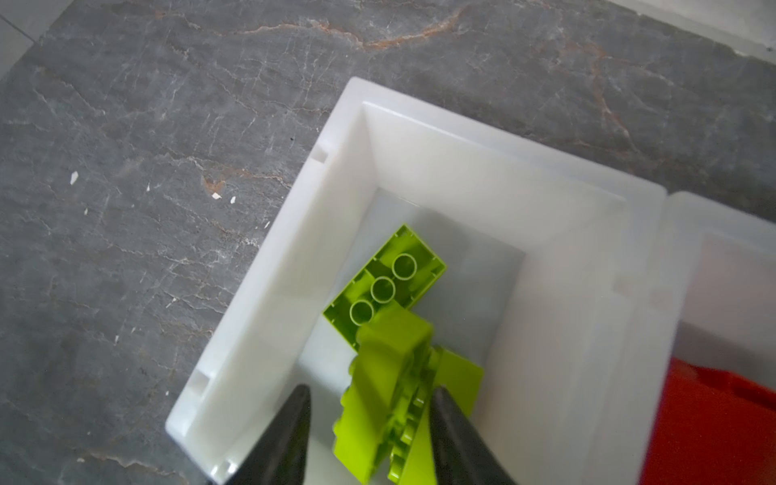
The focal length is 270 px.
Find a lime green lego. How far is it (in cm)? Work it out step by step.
Location: (400, 273)
Opposite edges: (342, 335), (426, 245)
Size in the image = sqrt((426 - 342)^2 + (335 - 245)^2) = 123 px
True size ≈ 6.4 cm
Depth = focal length * true size / size in the image = 270 * 6.4 / 123 = 14.0 cm
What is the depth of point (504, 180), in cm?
11.0
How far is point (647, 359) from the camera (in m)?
0.079
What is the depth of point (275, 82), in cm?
21.8
